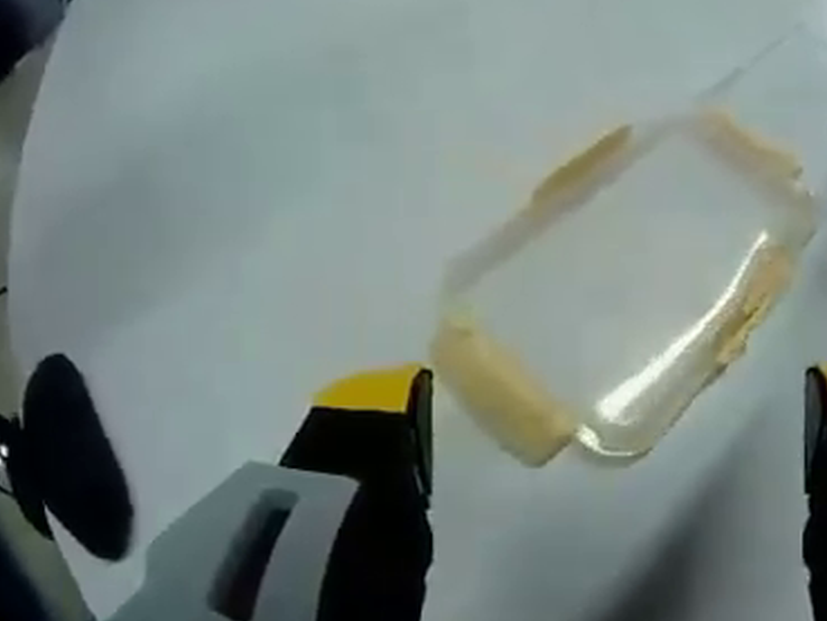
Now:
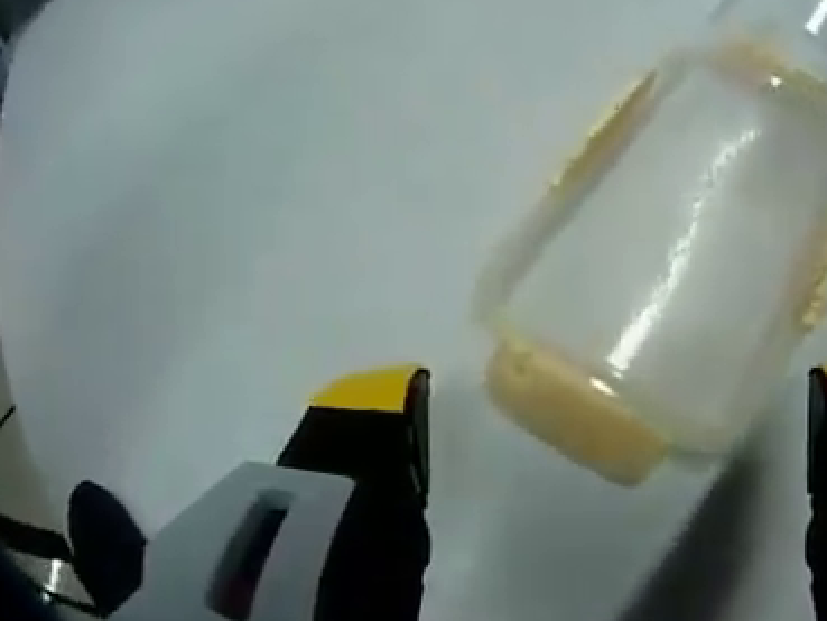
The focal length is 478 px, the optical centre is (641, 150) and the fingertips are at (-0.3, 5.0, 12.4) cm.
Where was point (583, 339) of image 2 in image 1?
[526, 338]
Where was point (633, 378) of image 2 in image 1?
[561, 378]
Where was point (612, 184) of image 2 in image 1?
[574, 221]
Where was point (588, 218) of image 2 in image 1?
[546, 242]
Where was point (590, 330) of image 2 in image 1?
[533, 332]
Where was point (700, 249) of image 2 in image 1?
[644, 282]
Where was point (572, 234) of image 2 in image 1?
[531, 252]
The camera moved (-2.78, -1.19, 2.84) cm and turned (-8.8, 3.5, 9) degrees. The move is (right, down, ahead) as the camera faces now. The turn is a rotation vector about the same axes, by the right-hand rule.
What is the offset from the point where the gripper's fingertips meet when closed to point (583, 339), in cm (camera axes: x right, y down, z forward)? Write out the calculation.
Match in image 1: (526, 338)
Lens distortion: large, but it has little effect on this depth
Without the rotation = (526, 338) rotated by (8.8, -3.5, -9) degrees = (526, 277)
Shift in y = 277 - 339 = -62 px
Pixels from centre = 277 - 150 = 127 px
Depth = (focal length × move down - pixels from centre × move ahead) / shift = (478 × (-1.19) - 127 × 2.84) / (-62) = (-568.82 - 360.68) / (-62) = -929.5 / (-62) = 15.0 cm
Right of the camera ≈ -1.9 cm
Down from the camera ≈ 6.3 cm
From the fingertips = (right, down, depth) - fingertips = (-1.9, 6.3, 15.0) - (-0.3, 5.0, 12.4) = (-1.6, 1.3, 2.6) cm
Between the fingers? no
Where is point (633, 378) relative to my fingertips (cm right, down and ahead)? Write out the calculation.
Match in image 1: (561, 378)
Lens distortion: large, but it has little effect on this depth
Without the rotation = (561, 378) rotated by (8.8, -3.5, -9) degrees = (566, 307)
Shift in y = 307 - 378 = -71 px
Pixels from centre = 307 - 150 = 157 px
Depth = (focal length × move down - pixels from centre × move ahead) / shift = (478 × (-1.19) - 157 × 2.84) / (-71) = (-568.82 - 445.88) / (-71) = -1014.7 / (-71) = 14.3 cm
Right of the camera ≈ -0.3 cm
Down from the camera ≈ 7.4 cm
From the fingertips = (right, down, depth) - fingertips = (-0.3, 7.4, 14.3) - (-0.3, 5.0, 12.4) = (0.0, 2.4, 1.9) cm
Between the fingers? no
